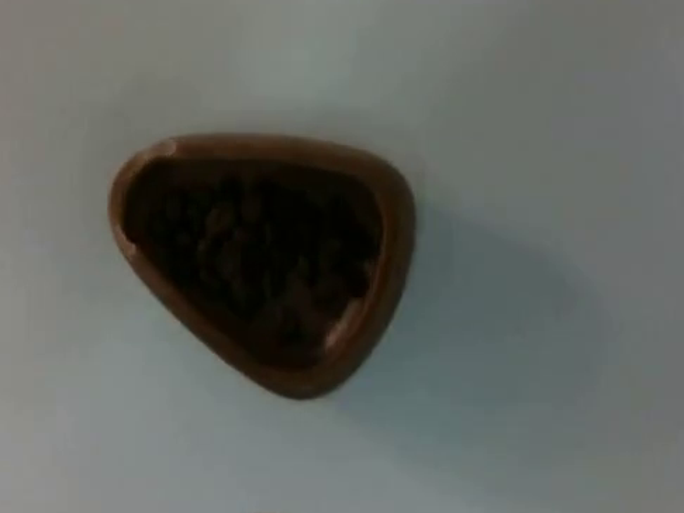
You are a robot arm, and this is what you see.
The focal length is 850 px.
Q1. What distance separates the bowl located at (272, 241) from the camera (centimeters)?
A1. 25.7 cm

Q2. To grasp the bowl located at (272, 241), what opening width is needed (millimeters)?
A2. 90 mm

